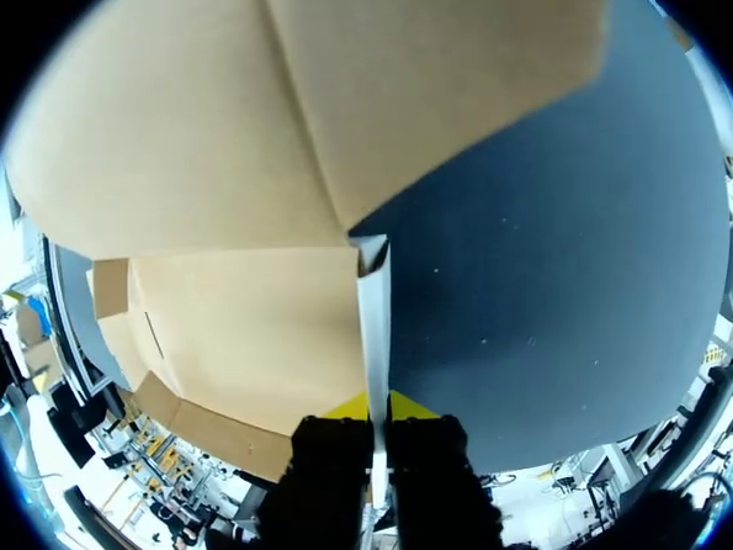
1. please estimate depth for the spot at (520, 467)
I'd estimate 16.0 cm.
2. please estimate depth for the spot at (181, 157)
I'd estimate 10.3 cm.
3. please estimate depth for the spot at (437, 241)
I'd estimate 13.1 cm.
4. please estimate depth for the spot at (208, 274)
I'd estimate 12.0 cm.
